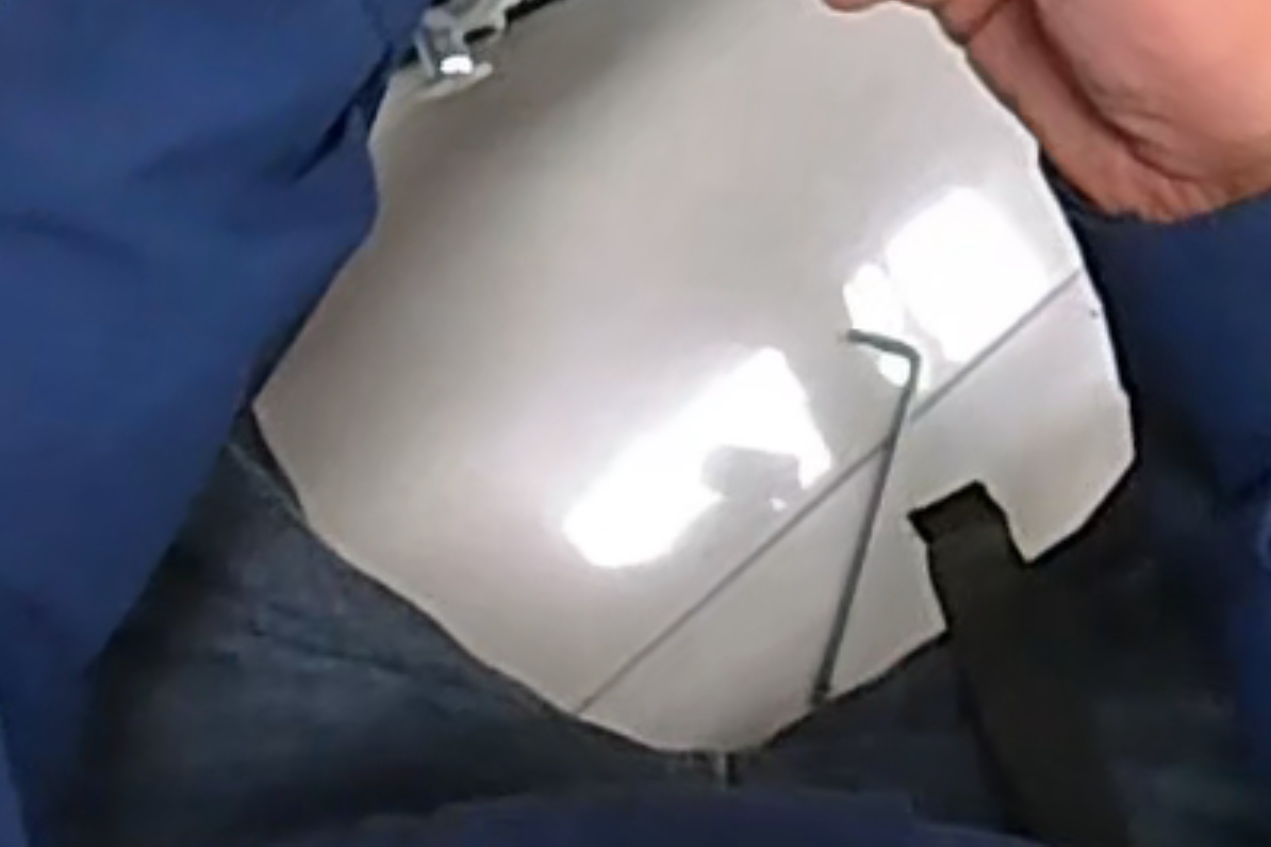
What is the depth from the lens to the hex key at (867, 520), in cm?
91.2
